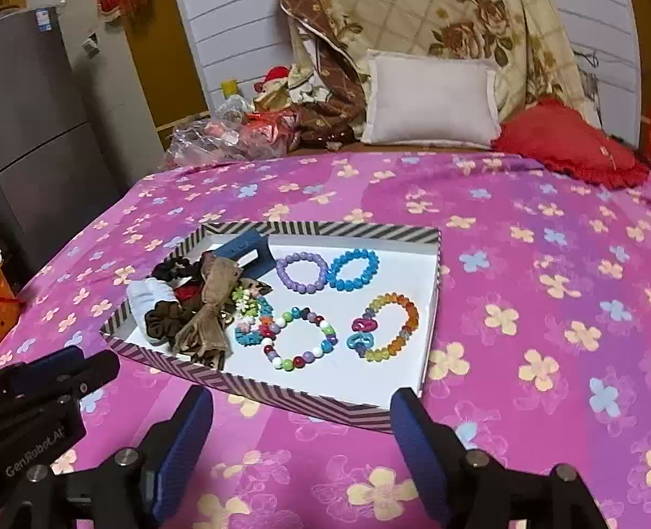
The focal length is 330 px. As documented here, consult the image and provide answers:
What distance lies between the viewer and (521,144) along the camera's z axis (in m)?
0.651

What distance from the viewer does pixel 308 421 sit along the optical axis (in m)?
0.225

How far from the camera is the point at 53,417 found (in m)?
0.081

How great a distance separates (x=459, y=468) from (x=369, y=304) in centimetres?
25.2

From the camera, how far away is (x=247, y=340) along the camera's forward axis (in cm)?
29.9

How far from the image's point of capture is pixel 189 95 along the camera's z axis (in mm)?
1227

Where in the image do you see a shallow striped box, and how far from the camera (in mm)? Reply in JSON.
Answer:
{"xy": [260, 387], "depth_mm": 219}

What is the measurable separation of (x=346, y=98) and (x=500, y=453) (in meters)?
0.986

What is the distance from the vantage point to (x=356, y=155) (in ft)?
2.371

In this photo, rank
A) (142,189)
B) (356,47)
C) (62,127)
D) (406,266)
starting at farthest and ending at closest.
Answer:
(62,127) → (356,47) → (142,189) → (406,266)

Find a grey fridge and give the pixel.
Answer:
(24, 128)

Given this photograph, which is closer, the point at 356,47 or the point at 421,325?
the point at 421,325

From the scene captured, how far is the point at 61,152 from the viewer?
1.016 meters

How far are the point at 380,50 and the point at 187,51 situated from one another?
801 millimetres

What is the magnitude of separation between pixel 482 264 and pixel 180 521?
0.383 metres

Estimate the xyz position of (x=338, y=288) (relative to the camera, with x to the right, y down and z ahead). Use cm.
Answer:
(1.3, 2.5, 34.3)

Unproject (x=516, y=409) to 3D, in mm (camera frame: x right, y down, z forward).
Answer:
(148, 103, 200)

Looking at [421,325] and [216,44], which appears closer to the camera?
[421,325]

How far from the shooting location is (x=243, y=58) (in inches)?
43.15

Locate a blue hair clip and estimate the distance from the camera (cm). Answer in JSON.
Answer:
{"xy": [249, 251], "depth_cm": 37.0}
